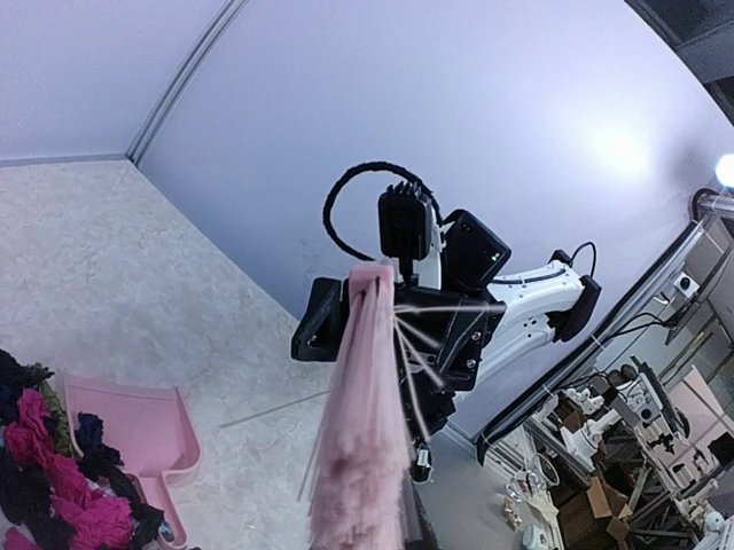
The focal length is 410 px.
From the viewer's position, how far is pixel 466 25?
0.641 m

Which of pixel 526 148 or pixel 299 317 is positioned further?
pixel 299 317

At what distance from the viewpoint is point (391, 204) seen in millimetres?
278

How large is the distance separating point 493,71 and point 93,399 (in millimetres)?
785

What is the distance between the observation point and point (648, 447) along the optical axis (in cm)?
320.6

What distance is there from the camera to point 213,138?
0.773 m

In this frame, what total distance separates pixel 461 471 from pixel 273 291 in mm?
529

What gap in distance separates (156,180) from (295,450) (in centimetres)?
67.4

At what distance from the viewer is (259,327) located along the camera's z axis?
25.95 inches

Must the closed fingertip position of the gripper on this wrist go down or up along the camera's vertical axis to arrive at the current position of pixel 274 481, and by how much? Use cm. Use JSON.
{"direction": "down", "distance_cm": 19.3}

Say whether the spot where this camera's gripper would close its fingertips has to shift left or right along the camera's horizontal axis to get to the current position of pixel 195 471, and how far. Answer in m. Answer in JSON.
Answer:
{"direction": "left", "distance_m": 0.181}

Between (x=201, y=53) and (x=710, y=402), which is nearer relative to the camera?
(x=201, y=53)

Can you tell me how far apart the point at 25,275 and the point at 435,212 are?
47.0cm

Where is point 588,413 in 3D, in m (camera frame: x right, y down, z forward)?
(0.760, 0.473, 1.200)

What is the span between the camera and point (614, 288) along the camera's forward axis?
0.717 metres

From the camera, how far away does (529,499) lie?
780 mm

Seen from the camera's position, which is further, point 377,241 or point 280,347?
point 377,241

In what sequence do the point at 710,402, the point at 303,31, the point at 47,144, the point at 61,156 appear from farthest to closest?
the point at 710,402 > the point at 303,31 > the point at 61,156 > the point at 47,144

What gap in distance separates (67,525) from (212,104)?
78.4 cm

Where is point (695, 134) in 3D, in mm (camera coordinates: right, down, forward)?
(671, -289, 604)

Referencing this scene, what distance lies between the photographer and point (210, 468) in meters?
0.384

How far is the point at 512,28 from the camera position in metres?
0.627

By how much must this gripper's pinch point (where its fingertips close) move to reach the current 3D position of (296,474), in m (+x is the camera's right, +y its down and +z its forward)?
(-0.091, 0.198, 0.366)

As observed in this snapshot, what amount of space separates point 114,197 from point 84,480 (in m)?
0.542

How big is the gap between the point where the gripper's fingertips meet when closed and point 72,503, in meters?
0.276

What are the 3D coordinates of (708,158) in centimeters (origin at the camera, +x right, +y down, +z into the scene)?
(70.7, -24.4, 60.9)

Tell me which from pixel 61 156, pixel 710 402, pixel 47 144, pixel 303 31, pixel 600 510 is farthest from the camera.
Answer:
pixel 710 402
